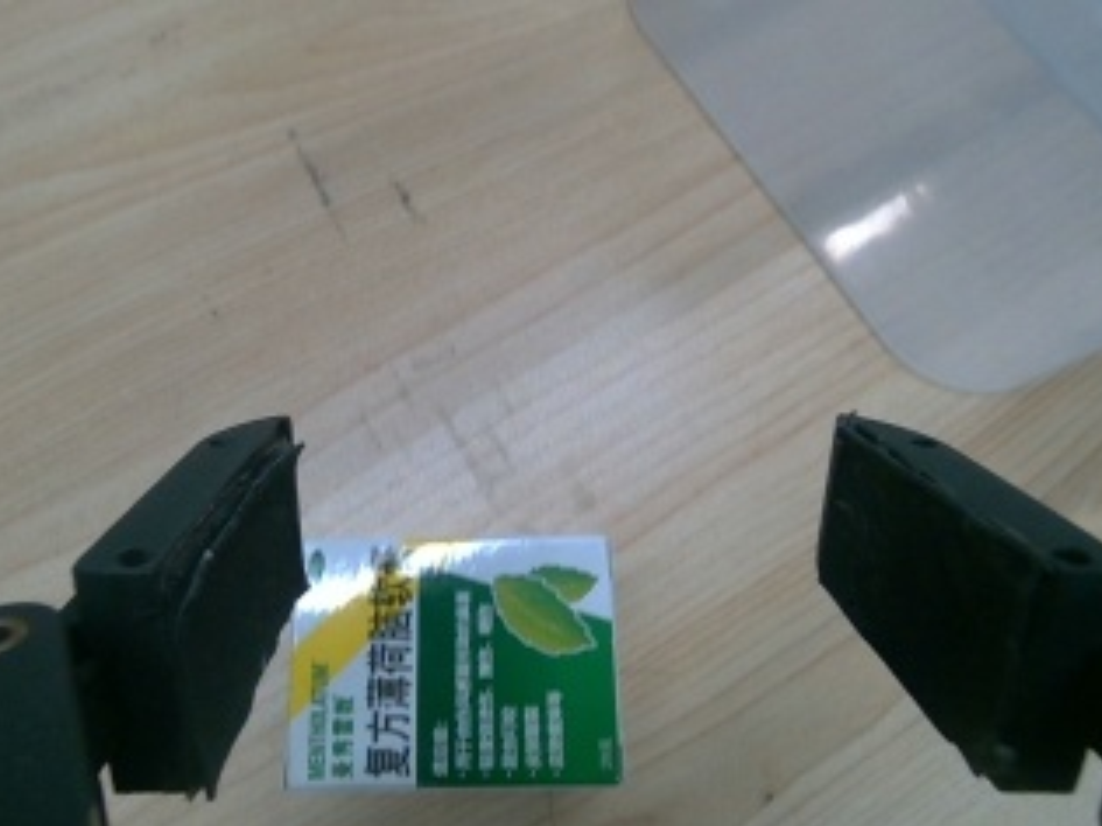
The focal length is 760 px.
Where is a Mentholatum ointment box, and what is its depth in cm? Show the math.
Pixel: (453, 645)
Opposite edges: (295, 661), (613, 661)
Apparent size = 613 - 295 = 318 px
Real size ≈ 5.7 cm
Depth = focal length × real size / apparent size = 760 × 5.7 / 318 = 13.6 cm
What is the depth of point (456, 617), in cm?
13.9
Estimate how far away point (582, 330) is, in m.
0.204
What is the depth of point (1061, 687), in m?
0.068
